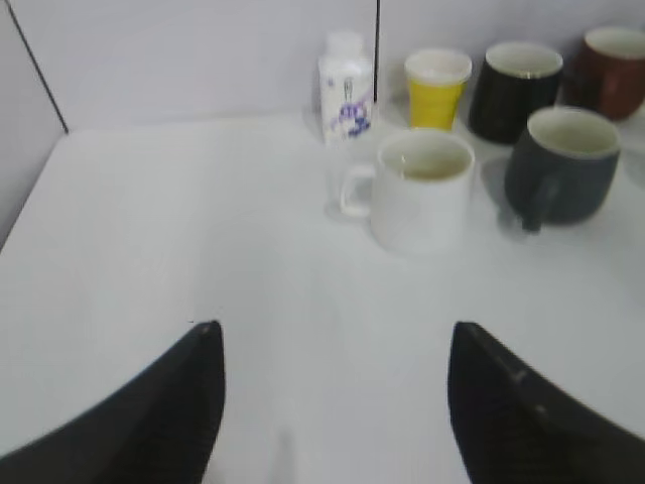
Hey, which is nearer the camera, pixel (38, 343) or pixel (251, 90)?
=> pixel (38, 343)
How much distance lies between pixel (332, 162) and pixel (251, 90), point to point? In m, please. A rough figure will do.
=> 0.15 metres
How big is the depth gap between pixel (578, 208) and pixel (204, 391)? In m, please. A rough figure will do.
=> 0.35 metres
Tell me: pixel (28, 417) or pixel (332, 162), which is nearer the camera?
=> pixel (28, 417)
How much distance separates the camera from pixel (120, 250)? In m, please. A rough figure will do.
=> 0.46 metres
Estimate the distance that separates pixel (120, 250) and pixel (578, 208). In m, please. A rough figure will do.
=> 0.42 metres
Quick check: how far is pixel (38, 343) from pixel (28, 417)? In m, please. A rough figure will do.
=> 0.06 metres
